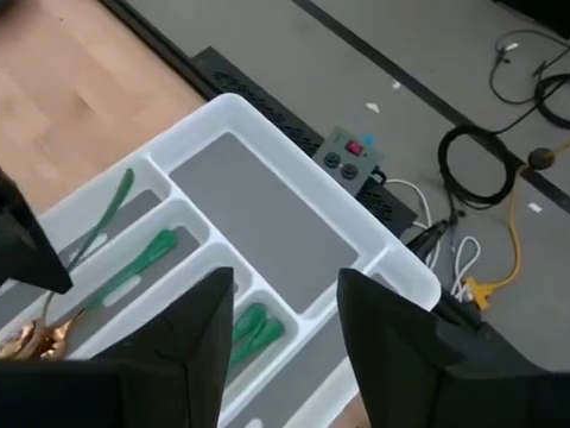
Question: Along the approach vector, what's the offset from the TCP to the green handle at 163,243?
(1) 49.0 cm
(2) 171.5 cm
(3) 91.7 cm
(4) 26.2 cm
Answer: 4

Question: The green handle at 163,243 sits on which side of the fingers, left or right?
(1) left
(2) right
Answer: 1

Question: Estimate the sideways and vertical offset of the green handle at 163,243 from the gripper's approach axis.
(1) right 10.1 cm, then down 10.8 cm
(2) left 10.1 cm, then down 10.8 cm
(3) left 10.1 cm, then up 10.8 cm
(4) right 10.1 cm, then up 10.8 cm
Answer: 2

